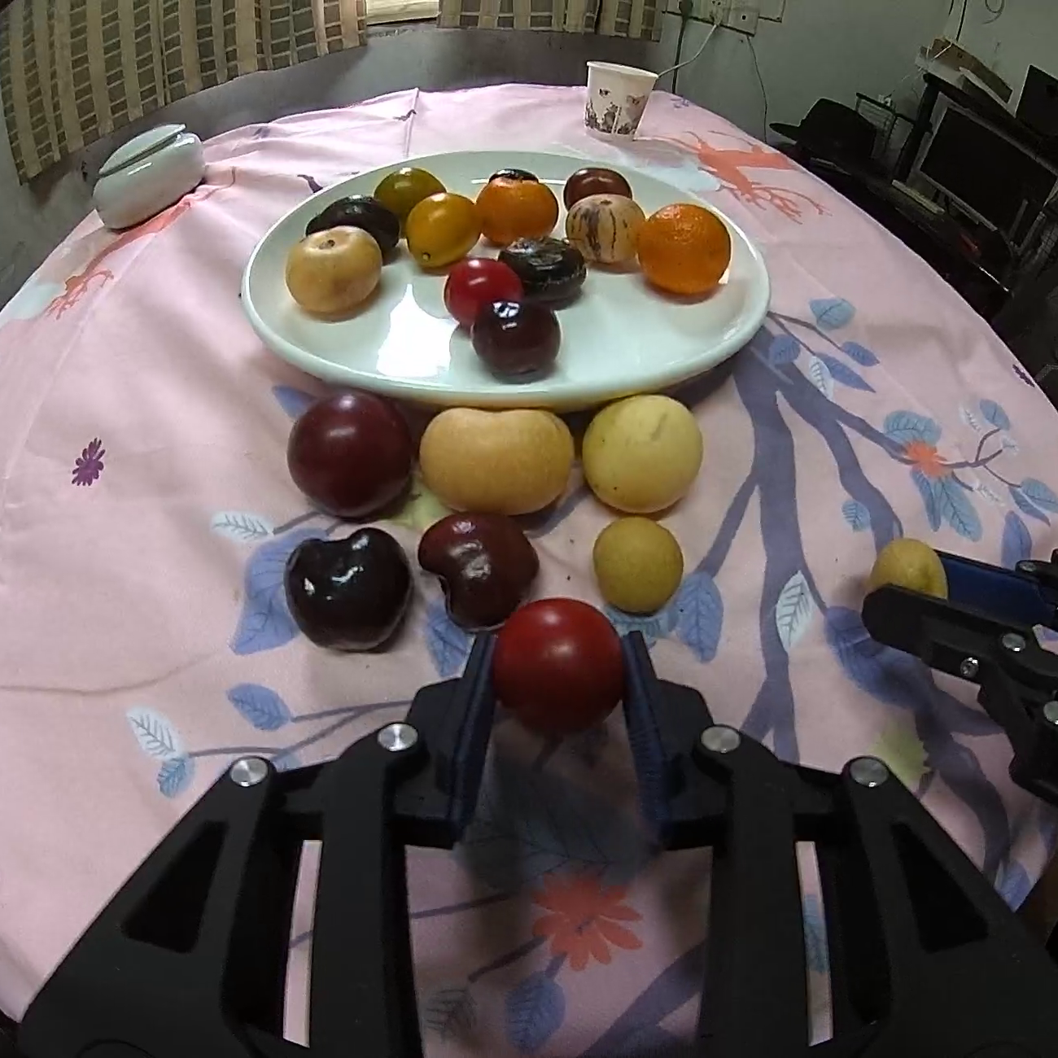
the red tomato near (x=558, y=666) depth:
10.3 cm
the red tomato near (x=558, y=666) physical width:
2.9 cm
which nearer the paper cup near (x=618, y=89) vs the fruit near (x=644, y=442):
The fruit
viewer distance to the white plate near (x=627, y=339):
20.7 cm
